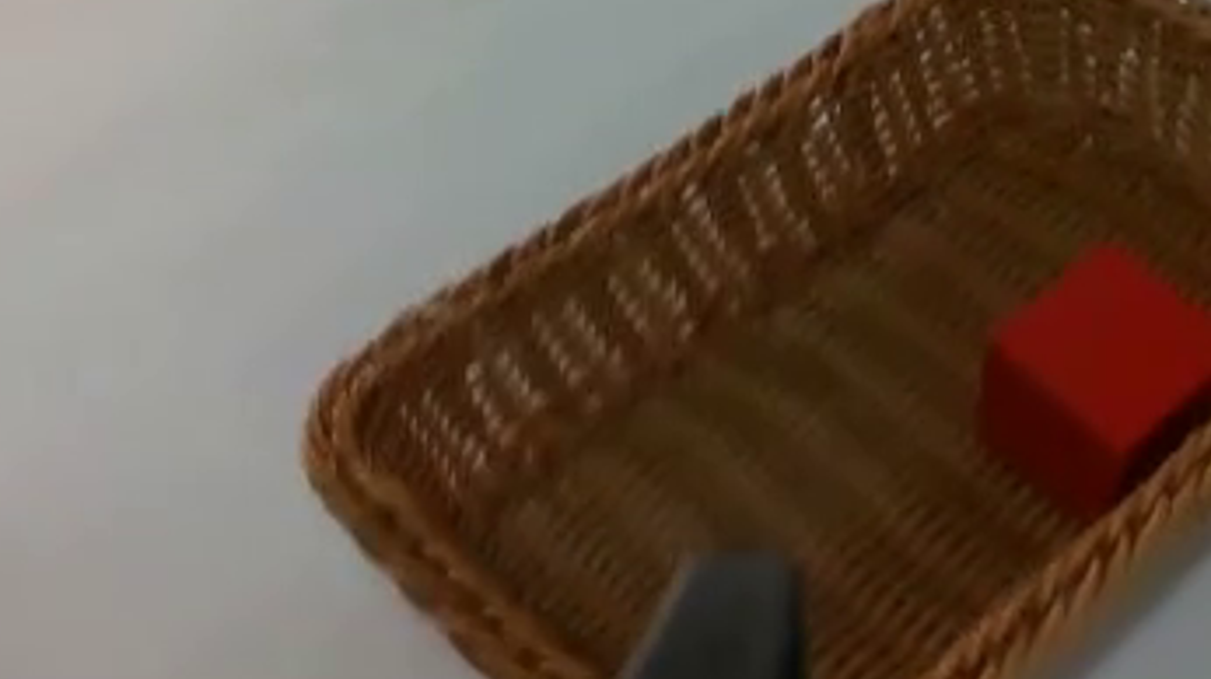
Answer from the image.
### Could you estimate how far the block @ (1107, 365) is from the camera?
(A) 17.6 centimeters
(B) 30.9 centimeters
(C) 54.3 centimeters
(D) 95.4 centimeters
(C) 54.3 centimeters

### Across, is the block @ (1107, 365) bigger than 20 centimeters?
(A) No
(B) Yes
(A) No

